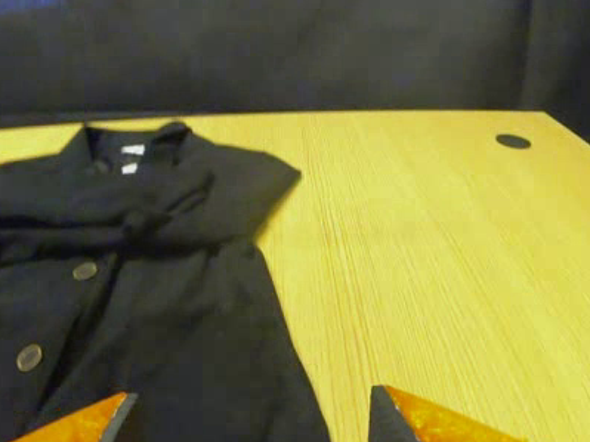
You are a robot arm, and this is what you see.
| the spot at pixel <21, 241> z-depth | 376 millimetres. |
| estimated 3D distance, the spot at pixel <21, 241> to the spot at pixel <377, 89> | 695 millimetres. |
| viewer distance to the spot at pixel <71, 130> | 723 millimetres. |
